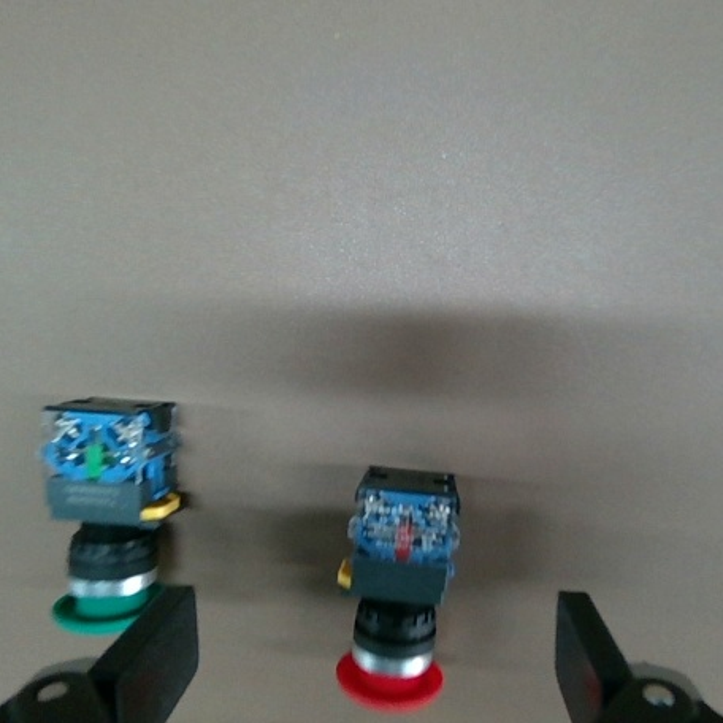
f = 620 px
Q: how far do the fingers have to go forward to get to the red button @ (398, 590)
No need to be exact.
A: about 4 cm
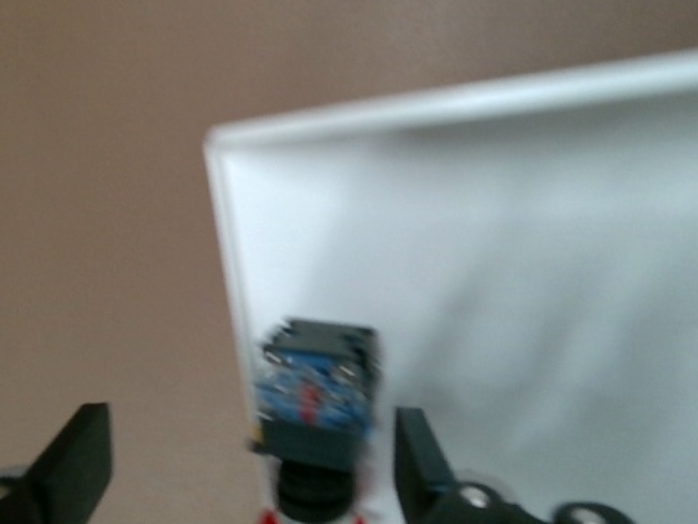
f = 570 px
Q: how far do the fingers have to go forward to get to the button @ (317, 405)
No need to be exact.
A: about 2 cm
